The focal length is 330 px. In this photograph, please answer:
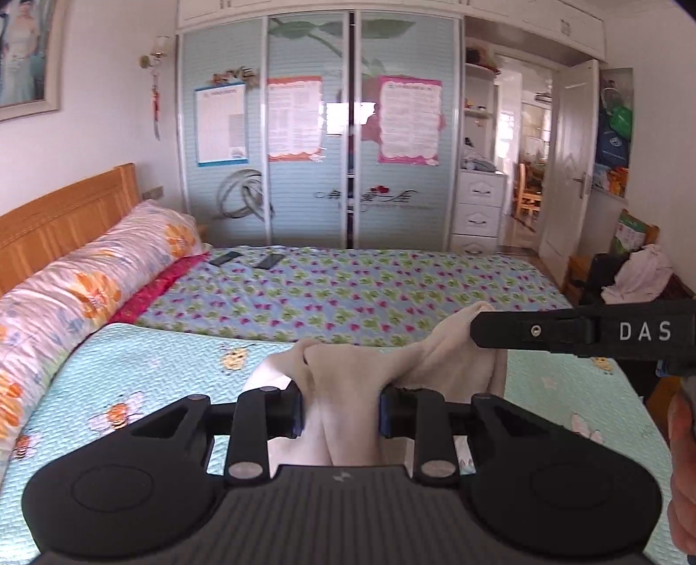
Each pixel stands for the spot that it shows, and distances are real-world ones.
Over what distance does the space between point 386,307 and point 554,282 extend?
218.0 centimetres

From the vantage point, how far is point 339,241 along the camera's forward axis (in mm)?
2506

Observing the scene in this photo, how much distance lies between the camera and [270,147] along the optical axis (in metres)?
2.20

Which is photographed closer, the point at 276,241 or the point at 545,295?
the point at 545,295

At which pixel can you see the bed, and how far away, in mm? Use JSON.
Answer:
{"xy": [170, 362], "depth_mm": 833}

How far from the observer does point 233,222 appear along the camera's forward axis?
2439 millimetres

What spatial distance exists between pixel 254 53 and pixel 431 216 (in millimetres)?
1791

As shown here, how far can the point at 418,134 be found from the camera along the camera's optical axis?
82.02 inches

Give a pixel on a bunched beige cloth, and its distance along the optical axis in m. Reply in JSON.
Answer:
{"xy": [346, 393], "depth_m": 0.131}

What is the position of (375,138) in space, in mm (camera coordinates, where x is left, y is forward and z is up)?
(-196, 2118, 1005)

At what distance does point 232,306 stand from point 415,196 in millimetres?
1628

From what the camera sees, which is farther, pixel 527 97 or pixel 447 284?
pixel 527 97

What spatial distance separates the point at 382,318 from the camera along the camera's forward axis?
3.551ft

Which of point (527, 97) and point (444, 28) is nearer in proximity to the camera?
point (444, 28)

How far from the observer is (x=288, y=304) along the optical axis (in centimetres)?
115.4

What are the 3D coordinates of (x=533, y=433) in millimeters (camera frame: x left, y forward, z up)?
(-51, 73, -41)

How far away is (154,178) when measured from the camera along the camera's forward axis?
191.6 centimetres

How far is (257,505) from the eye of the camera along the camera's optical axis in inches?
1.87

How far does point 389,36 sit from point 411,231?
1.47m
